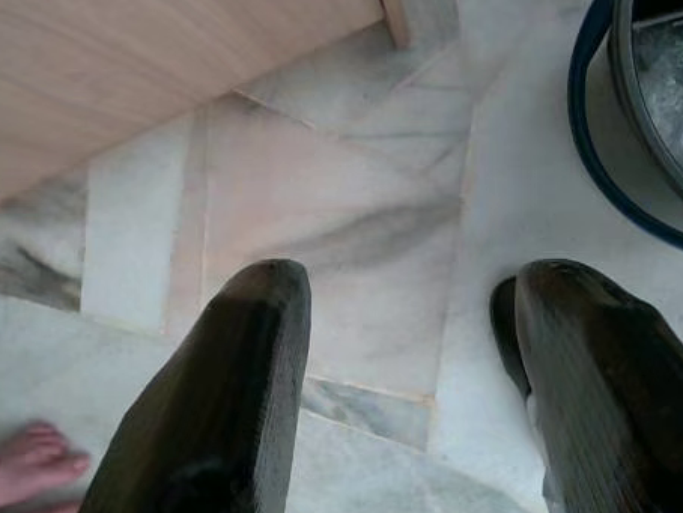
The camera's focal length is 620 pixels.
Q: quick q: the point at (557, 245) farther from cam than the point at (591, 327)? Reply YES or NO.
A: YES
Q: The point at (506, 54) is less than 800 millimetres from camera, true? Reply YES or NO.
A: YES
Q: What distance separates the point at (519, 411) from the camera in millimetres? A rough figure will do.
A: around 634 millimetres
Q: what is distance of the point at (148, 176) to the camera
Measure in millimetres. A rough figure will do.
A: around 715 millimetres
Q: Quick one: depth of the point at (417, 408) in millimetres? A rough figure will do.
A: around 652 millimetres
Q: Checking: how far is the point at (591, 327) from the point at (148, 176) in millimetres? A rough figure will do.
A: around 698 millimetres
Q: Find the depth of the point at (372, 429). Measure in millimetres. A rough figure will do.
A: around 662 millimetres
